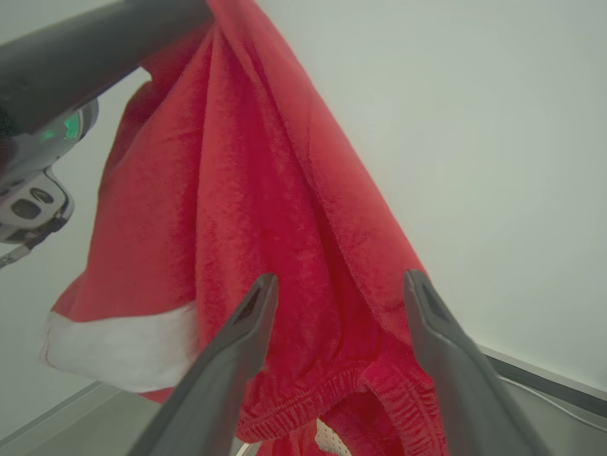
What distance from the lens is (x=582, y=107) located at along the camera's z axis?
1.386 ft

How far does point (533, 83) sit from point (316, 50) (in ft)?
1.429

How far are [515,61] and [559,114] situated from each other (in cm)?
10.7

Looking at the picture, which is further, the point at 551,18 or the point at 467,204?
the point at 467,204

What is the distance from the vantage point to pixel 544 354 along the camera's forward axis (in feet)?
1.882

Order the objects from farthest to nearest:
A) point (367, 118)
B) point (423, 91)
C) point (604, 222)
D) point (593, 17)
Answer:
point (367, 118) → point (423, 91) → point (604, 222) → point (593, 17)

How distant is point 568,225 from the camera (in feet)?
1.574

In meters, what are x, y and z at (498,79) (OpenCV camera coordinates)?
(0.314, -0.241, 0.486)

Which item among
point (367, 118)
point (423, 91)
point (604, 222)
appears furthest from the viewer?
point (367, 118)

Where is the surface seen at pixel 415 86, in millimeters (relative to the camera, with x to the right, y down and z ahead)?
(208, -265, 583)

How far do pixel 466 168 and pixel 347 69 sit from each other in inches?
12.57

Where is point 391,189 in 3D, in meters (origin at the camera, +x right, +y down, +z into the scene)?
(0.196, -0.086, 0.689)

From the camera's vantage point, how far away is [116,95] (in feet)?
2.055

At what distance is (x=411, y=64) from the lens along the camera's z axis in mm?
574

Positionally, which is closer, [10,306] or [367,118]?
[10,306]

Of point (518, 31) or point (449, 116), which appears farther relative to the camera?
point (449, 116)

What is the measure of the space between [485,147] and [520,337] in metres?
0.405

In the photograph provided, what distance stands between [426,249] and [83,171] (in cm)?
71.0

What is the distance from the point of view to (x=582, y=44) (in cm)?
40.2

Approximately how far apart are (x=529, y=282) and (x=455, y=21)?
48.3 centimetres

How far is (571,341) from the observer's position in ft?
1.739

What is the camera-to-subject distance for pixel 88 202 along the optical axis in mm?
620

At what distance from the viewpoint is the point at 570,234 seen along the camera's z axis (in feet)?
1.579
